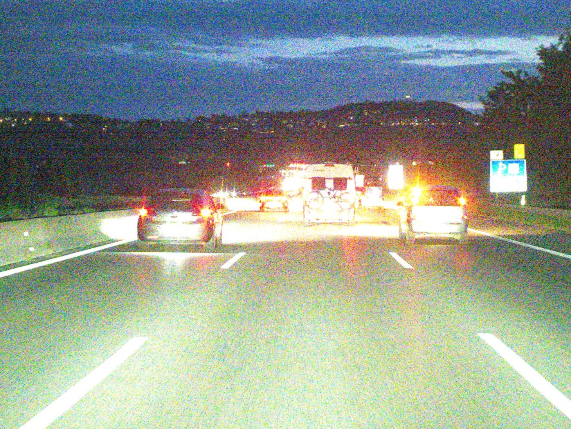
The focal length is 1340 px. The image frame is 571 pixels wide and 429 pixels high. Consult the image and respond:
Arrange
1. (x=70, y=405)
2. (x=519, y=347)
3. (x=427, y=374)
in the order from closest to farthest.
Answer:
(x=70, y=405) < (x=427, y=374) < (x=519, y=347)

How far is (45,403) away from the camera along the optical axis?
9505 millimetres

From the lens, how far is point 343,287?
20.7m

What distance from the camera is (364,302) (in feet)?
59.3

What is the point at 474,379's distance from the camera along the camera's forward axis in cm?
1086

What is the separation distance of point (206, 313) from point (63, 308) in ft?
6.04

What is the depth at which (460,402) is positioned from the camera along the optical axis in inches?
382

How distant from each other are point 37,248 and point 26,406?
1821cm

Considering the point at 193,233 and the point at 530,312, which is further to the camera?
the point at 193,233

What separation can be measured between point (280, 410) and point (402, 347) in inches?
149

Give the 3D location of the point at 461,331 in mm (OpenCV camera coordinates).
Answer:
(1903, 1253, 14510)

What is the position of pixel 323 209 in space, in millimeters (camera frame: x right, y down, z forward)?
(1426, -189, 50571)

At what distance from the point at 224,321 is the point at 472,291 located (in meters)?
5.75

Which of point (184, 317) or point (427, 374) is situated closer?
point (427, 374)

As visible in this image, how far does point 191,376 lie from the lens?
10989mm

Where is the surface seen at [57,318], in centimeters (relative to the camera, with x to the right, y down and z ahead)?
(-264, 119, 1562)

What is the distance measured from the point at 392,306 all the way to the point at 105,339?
505 centimetres

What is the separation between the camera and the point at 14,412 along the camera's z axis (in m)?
9.20

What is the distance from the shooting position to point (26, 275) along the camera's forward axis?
2278cm

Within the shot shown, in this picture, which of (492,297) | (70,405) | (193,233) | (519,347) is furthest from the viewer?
(193,233)

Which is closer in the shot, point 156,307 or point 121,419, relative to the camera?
point 121,419

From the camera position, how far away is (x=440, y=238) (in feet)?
117

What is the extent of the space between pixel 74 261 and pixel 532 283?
367 inches
